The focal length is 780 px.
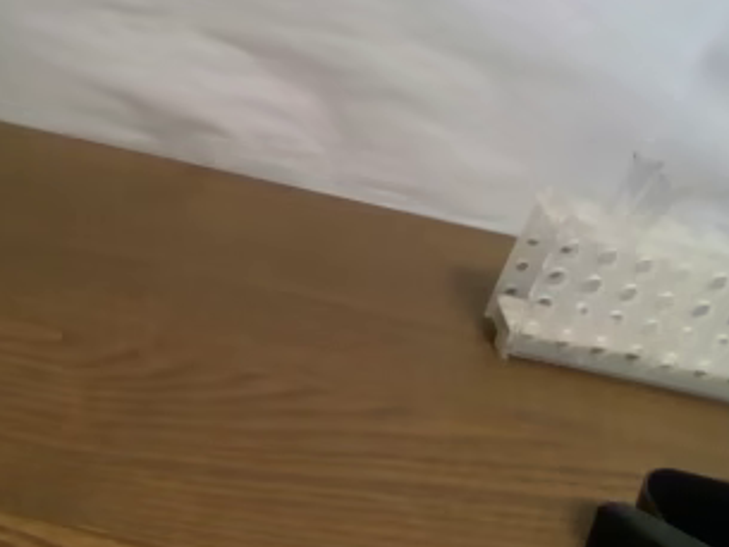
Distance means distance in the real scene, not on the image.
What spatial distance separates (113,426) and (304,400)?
0.105m

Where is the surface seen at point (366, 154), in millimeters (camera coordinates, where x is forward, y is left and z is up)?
(635, 1, 96)

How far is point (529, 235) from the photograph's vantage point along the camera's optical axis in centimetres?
50.2

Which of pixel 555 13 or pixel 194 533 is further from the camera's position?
pixel 555 13

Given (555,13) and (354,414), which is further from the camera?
(555,13)

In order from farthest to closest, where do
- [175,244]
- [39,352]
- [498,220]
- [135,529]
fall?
[498,220]
[175,244]
[39,352]
[135,529]

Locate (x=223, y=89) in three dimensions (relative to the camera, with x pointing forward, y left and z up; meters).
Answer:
(0.597, 0.111, 0.144)

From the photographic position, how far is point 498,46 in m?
0.602

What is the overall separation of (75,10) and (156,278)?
238 millimetres

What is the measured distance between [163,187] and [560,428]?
318 mm

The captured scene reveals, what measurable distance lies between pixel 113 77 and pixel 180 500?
380 mm

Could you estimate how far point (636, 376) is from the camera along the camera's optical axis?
51.3cm

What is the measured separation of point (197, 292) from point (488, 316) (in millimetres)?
199

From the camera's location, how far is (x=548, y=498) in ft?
1.329

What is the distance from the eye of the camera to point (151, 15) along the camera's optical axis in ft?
1.841

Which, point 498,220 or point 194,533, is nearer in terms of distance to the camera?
point 194,533

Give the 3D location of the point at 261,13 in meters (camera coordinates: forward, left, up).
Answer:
(0.570, 0.077, 0.193)

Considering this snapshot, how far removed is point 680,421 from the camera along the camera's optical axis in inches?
19.81

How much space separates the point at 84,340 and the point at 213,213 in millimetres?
190

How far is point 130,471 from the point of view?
0.327 metres

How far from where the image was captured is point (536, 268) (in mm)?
501

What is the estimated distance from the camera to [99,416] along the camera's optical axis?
34.7cm

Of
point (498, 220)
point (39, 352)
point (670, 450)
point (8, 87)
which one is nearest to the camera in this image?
point (39, 352)
